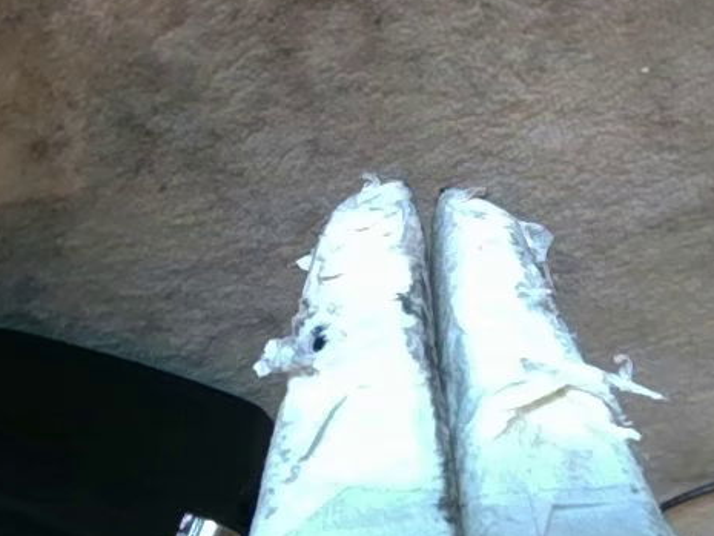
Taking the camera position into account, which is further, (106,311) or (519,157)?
(106,311)

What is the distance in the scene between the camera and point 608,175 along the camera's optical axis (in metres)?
0.497

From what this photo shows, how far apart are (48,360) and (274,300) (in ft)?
0.410

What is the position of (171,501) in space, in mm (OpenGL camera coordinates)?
(-82, -103, -435)

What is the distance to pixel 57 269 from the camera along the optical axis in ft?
1.779

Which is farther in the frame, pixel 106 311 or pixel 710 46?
pixel 106 311

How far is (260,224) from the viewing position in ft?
1.707

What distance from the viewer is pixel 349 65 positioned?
46.1 cm

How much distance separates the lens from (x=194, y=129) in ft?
1.588

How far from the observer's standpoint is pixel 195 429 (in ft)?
1.675

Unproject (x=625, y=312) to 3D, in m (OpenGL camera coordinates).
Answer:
(0.149, -0.025, -0.555)

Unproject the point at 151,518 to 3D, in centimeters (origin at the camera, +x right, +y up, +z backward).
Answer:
(-8.6, -10.5, -41.5)

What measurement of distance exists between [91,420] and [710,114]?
0.333 meters

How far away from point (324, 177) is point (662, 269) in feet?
0.619

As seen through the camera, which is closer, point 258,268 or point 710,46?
point 710,46

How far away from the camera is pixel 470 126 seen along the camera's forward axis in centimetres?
48.0

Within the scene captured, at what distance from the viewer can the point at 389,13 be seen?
17.52 inches

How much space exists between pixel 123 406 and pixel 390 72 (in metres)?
0.214

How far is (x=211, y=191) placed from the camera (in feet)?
1.662

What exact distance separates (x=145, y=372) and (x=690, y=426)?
0.333 metres

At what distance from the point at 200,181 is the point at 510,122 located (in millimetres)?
157
